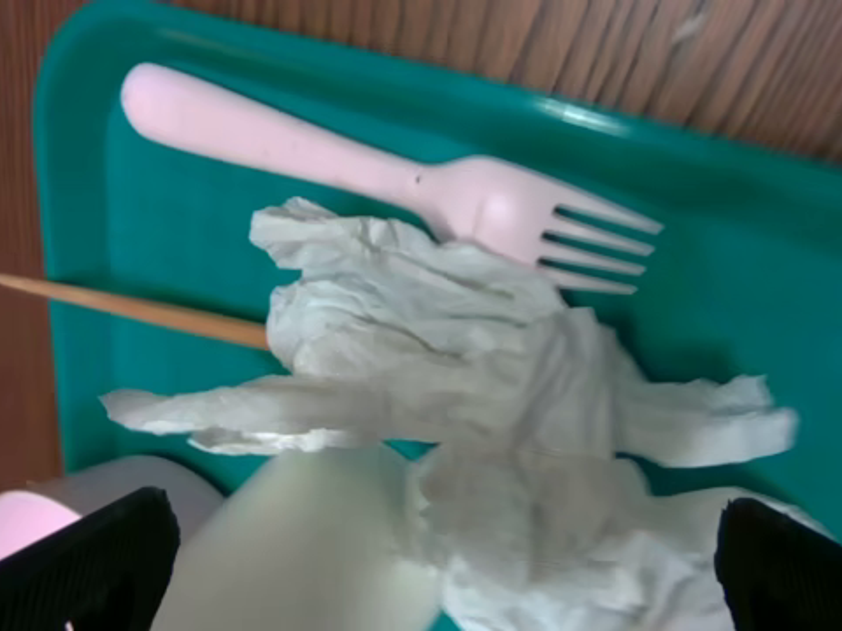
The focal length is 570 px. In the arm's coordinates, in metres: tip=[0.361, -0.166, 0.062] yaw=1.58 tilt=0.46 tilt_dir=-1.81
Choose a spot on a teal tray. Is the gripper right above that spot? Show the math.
Teal tray: pixel (827, 279)
Spot straight below the gripper: (525, 409)
Gap right in the picture ≈ 0.055 m
Gap up in the picture ≈ 0.032 m
Picture right, in the arm's axes = (cos(yaw), sin(yaw)) = (cos(1.58), sin(1.58)) = (-0.009, 1.000)
Picture up, in the arm's axes = (-sin(yaw), cos(yaw)) = (-1.000, -0.009)
Move = gap right · picture right + gap up · picture up = 0.055 · (-0.009, 1.000) + 0.032 · (-1.000, -0.009) = (-0.032, 0.055) m
New position = tip + move = (0.361, -0.166) + (-0.032, 0.055) = (0.329, -0.111) m
Length of the move = √((-0.032)² + 0.055²) = 0.064 m
Lined up (within 0.02 m)? 0.064 ≥ 0.02, so no
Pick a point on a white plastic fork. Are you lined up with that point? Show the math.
White plastic fork: pixel (485, 200)
Spot straight below the gripper: (525, 409)
Gap right in the picture ≈ -0.016 m
Gap up in the picture ≈ 0.045 m
Picture right, in the arm's axes = (cos(yaw), sin(yaw)) = (cos(1.58), sin(1.58)) = (-0.009, 1.000)
Picture up, in the arm's axes = (-sin(yaw), cos(yaw)) = (-1.000, -0.009)
Move = gap right · picture right + gap up · picture up = -0.016 · (-0.009, 1.000) + 0.045 · (-1.000, -0.009) = (-0.045, -0.016) m
New position = tip + move = (0.361, -0.166) + (-0.045, -0.016) = (0.316, -0.182) m
Length of the move = √((-0.045)² + (-0.016)²) = 0.048 m
Lined up (within 0.02 m)? 0.048 ≥ 0.02, so no
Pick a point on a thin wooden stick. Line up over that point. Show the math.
Thin wooden stick: pixel (192, 321)
Spot straight below the gripper: (525, 409)
Gap right in the picture ≈ -0.113 m
Gap up in the picture ≈ 0.001 m
Picture right, in the arm's axes = (cos(yaw), sin(yaw)) = (cos(1.58), sin(1.58)) = (-0.009, 1.000)
Picture up, in the arm's axes = (-sin(yaw), cos(yaw)) = (-1.000, -0.009)
Move = gap right · picture right + gap up · picture up = -0.113 · (-0.009, 1.000) + 0.001 · (-1.000, -0.009) = (0.000, -0.113) m
New position = tip + move = (0.361, -0.166) + (0.000, -0.113) = (0.361, -0.279) m
Length of the move = √(0.000² + (-0.113)²) = 0.113 m
Already lined up (within 0.02 m)? 0.113 ≥ 0.02, so no
